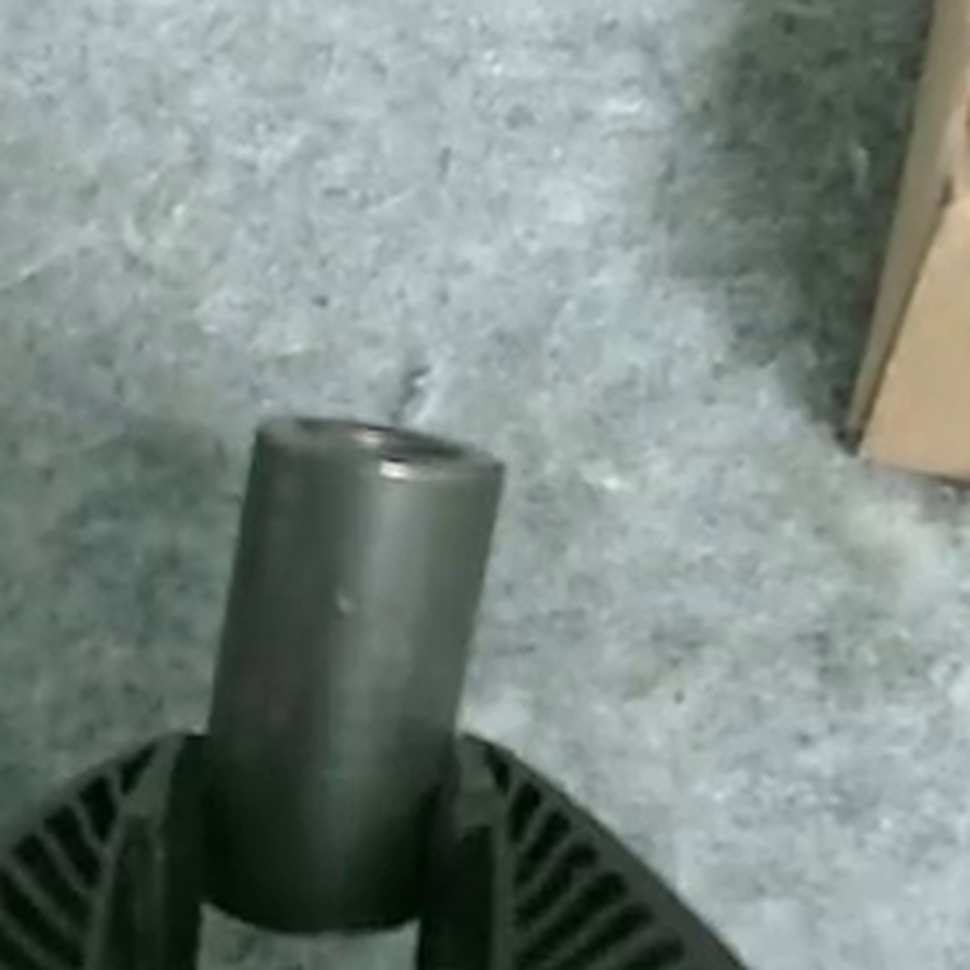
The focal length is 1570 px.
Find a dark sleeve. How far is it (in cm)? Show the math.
Position in the image: (348, 642)
Edge pixels: (220, 657), (461, 703)
Span in the image = √((461 - 220)² + (703 - 657)²) = 245 px
True span ≈ 1.9 cm
Depth = focal length · true span / span in the image = 1570 · 1.9 / 245 = 12.2 cm
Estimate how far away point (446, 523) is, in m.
0.120
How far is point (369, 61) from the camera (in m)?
0.207
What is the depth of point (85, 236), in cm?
20.2
